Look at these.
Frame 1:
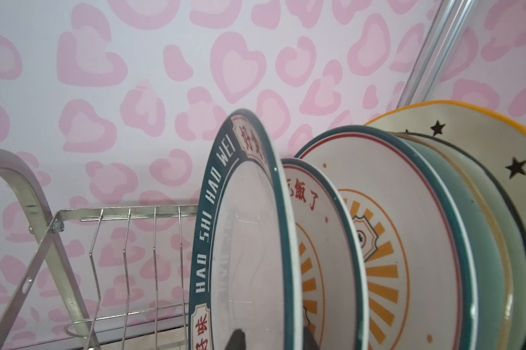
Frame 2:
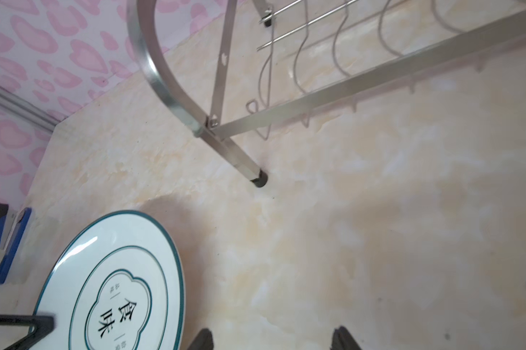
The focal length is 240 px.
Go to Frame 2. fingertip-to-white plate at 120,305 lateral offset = Left 5.8 in
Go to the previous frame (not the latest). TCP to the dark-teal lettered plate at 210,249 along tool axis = 4.5 in
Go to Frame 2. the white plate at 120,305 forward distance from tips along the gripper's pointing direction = 4.5 in
